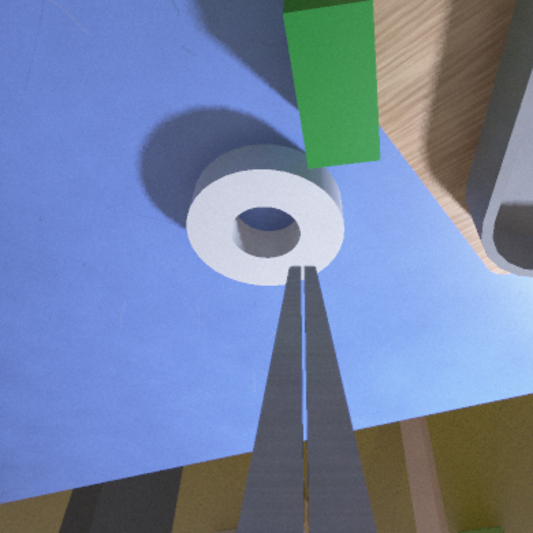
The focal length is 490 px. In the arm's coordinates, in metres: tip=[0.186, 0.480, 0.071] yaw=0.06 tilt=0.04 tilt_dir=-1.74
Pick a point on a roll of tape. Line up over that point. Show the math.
Roll of tape: pixel (265, 186)
Spot straight below the gripper: (302, 89)
Gap right in the image ≈ -0.016 m
Gap up in the image ≈ -0.034 m
Image right, in the arm's axes = (cos(yaw), sin(yaw)) = (cos(0.06), sin(0.06)) = (0.998, 0.060)
Image up, in the arm's axes = (-sin(yaw), cos(yaw)) = (-0.060, 0.998)
Move = gap right × image right + gap up × image up = -0.016 × (0.998, 0.060) + (-0.034) × (-0.060, 0.998) = (-0.014, -0.035) m
New position = tip + move = (0.186, 0.480) + (-0.014, -0.035) = (0.172, 0.445) m
Length of the move = √((-0.014)² + (-0.035)²) = 0.038 m
Lined up to begin with (within 0.02 m)? 0.038 ≥ 0.02, so no
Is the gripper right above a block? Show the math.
Block: pixel (334, 66)
Spot straight below the gripper: (302, 89)
Gap right in the image ≈ 0.011 m
Gap up in the image ≈ 0.026 m
Image right, in the arm's axes = (cos(yaw), sin(yaw)) = (cos(0.06), sin(0.06)) = (0.998, 0.060)
Image up, in the arm's axes = (-sin(yaw), cos(yaw)) = (-0.060, 0.998)
Move = gap right × image right + gap up × image up = 0.011 × (0.998, 0.060) + 0.026 × (-0.060, 0.998) = (0.009, 0.027) m
New position = tip + move = (0.186, 0.480) + (0.009, 0.027) = (0.195, 0.507) m
Length of the move = √(0.009² + 0.027²) = 0.028 m
Lined up (within 0.02 m)? 0.028 ≥ 0.02, so no
